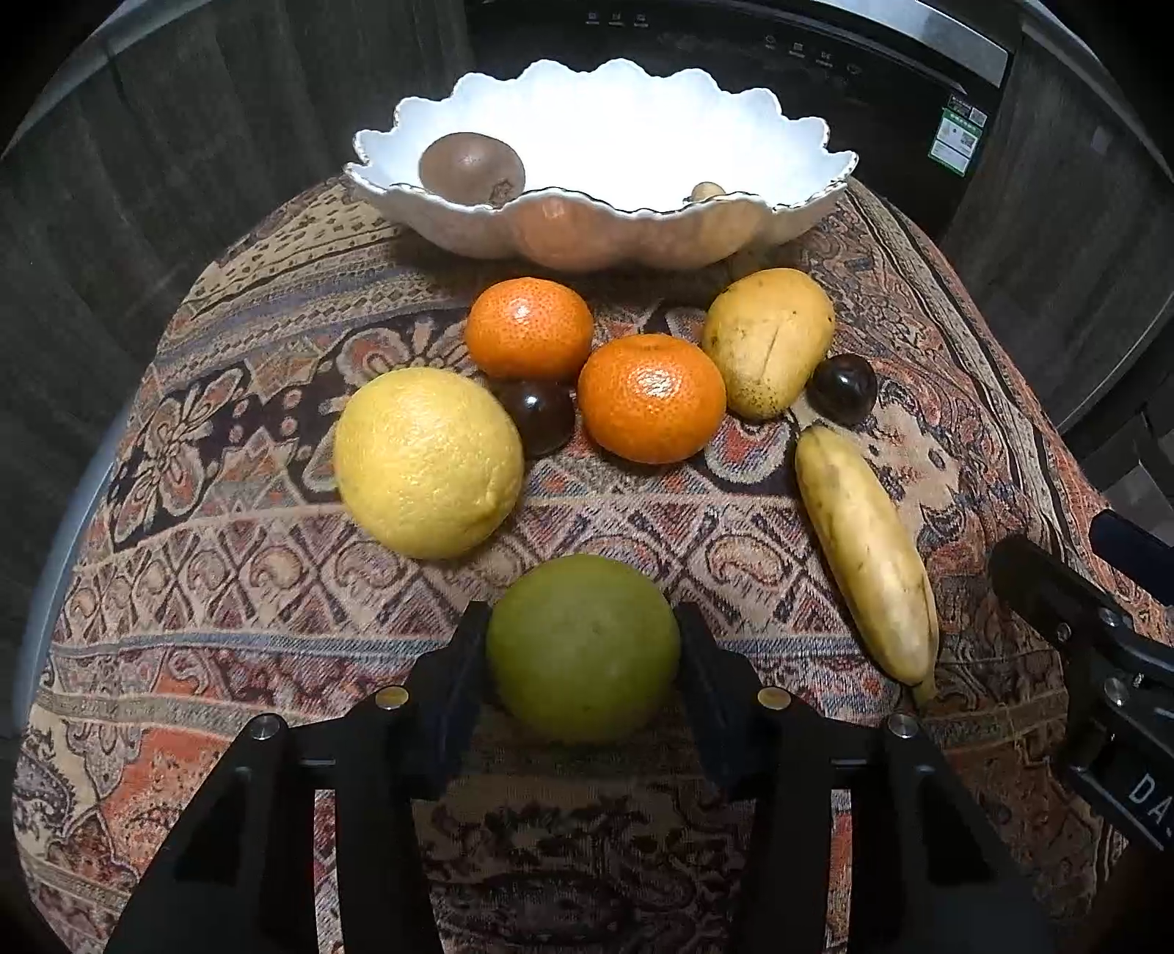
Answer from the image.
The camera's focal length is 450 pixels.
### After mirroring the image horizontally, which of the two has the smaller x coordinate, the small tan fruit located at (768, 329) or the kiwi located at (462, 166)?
The small tan fruit

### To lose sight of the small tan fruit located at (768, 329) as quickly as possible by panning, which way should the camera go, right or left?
Left

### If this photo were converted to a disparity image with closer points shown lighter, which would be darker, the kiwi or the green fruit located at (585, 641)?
The kiwi

